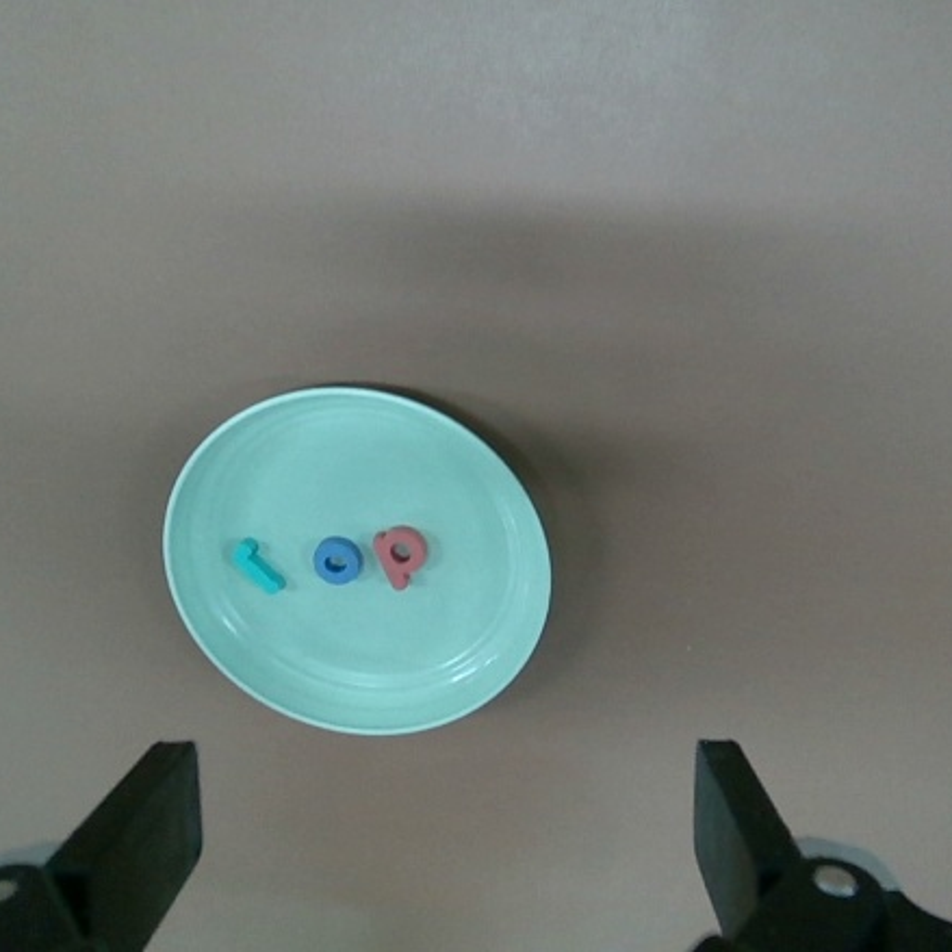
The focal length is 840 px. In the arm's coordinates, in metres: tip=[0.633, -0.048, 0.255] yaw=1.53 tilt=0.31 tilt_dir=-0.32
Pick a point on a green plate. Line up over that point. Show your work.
Green plate: pixel (269, 476)
Going straight down, the gripper lands at: (526, 366)
Offset right in the image ≈ -0.132 m
Offset up in the image ≈ -0.056 m
Image right, in the arm's axes = (cos(yaw), sin(yaw)) = (cos(1.53), sin(1.53)) = (0.041, 0.999)
Image up, in the arm's axes = (-sin(yaw), cos(yaw)) = (-0.999, 0.041)
Move = offset right × image right + offset up × image up = -0.132 × (0.041, 0.999) + (-0.056) × (-0.999, 0.041) = (0.051, -0.134) m
Goal = tip + move = (0.633, -0.048) + (0.051, -0.134) = (0.684, -0.182) m
Distance to move = √(0.051² + (-0.134)²) = 0.143 m
Lined up already (within 0.02 m)? 0.143 ≥ 0.02, so no
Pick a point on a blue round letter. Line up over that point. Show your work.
Blue round letter: pixel (337, 558)
Going straight down, the gripper lands at: (526, 366)
Offset right in the image ≈ -0.101 m
Offset up in the image ≈ -0.103 m
Image right, in the arm's axes = (cos(yaw), sin(yaw)) = (cos(1.53), sin(1.53)) = (0.041, 0.999)
Image up, in the arm's axes = (-sin(yaw), cos(yaw)) = (-0.999, 0.041)
Move = offset right × image right + offset up × image up = -0.101 × (0.041, 0.999) + (-0.103) × (-0.999, 0.041) = (0.099, -0.105) m
Goal = tip + move = (0.633, -0.048) + (0.099, -0.105) = (0.732, -0.153) m
Distance to move = √(0.099² + (-0.105)²) = 0.144 m
Lined up already (within 0.02 m)? 0.144 ≥ 0.02, so no
